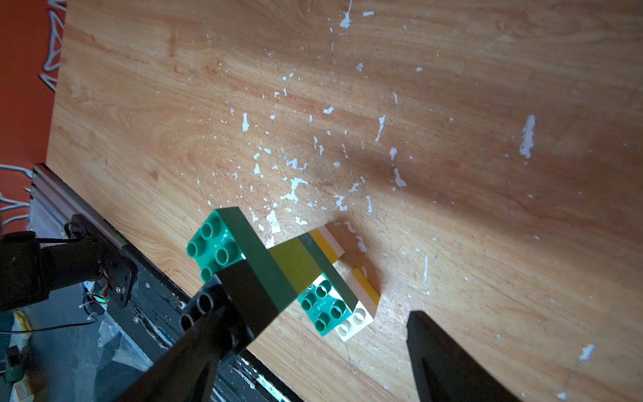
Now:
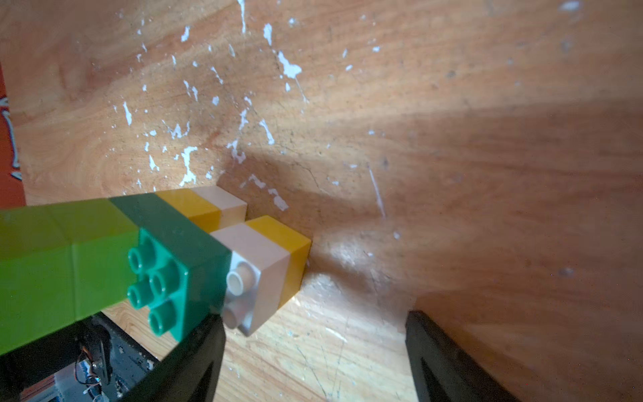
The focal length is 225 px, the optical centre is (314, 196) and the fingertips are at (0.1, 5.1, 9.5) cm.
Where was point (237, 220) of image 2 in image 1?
[339, 254]
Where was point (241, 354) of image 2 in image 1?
[291, 322]
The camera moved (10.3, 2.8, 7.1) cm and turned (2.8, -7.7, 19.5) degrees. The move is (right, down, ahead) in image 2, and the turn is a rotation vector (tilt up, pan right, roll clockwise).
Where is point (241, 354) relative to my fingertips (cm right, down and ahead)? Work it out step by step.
Match in image 1: (291, 322)
Lens distortion: small
Corrected for the turn = (291, 322) rotated by (-2.8, 7.7, -19.5) degrees = (367, 333)
Shift in x = 367 − 241 = 126 px
Pixels from centre = 367 − 314 = 53 px
Depth = (focal length × move right − pixels from centre × move ahead) / shift = (225 × 10.3 − 53 × 7.1) / 126 = (2317.5 − 376.3) / 126 = 1941.2 / 126 = 15.4 cm
Right of the camera ≈ -5.0 cm
Down from the camera ≈ 10.1 cm
From the fingertips = (right, down, depth) − fingertips = (-5.0, 10.1, 15.4) − (0.1, 5.1, 9.5) = (-5.1, 5.0, 5.9) cm
Between the fingers? no
